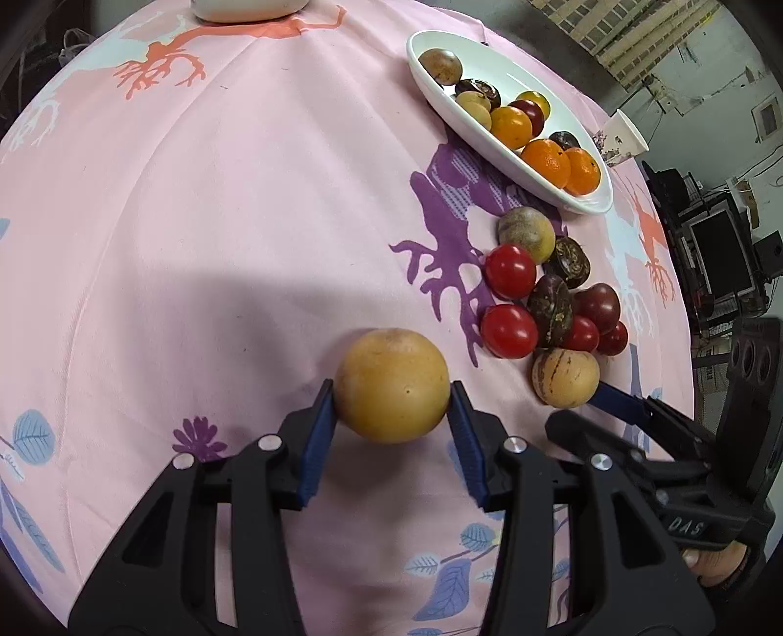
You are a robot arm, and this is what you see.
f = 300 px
The width across the round tan-yellow fruit at column 392, row 385 works out to 43mm.
In this photo, of the round tan-yellow fruit at column 392, row 385 and the pink tablecloth at column 220, row 220, the more distant one is the pink tablecloth.
